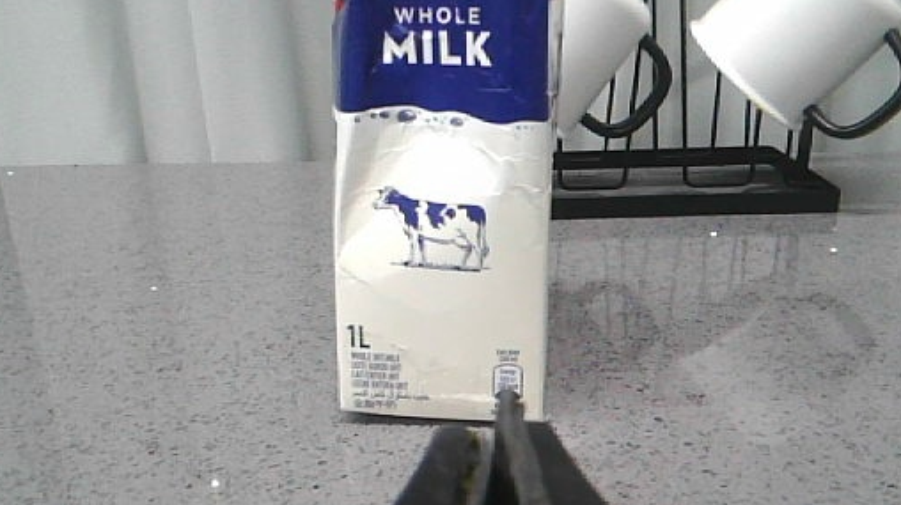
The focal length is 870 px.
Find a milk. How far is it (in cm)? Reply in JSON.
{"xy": [440, 162], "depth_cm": 28.0}
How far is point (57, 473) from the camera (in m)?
0.29
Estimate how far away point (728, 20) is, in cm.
50.4
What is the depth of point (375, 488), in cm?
28.1
